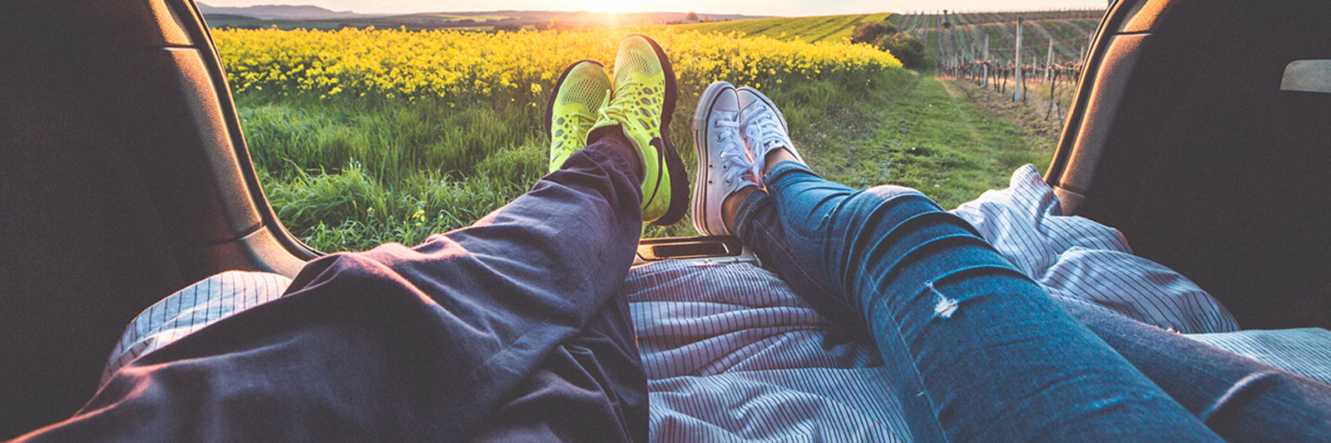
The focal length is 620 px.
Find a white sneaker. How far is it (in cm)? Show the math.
Location: (718, 157)
Edge pixels: (714, 234), (722, 81)
Size in pixels = sqrt((722 - 714)^2 + (234 - 81)^2) = 153 px
Actual size: about 23.2 cm
Distance from the camera = focal length * actual size / size in pixels = 620 * 23.2 / 153 = 94.0 cm
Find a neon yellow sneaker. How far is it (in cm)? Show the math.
Location: (649, 125)
Edge pixels: (631, 35), (669, 223)
Size in pixels = sqrt((669 - 631)^2 + (223 - 35)^2) = 192 px
Actual size: about 28.9 cm
Distance from the camera = focal length * actual size / size in pixels = 620 * 28.9 / 192 = 93.3 cm
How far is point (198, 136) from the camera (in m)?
0.59
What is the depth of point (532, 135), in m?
1.00
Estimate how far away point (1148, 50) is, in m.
0.65
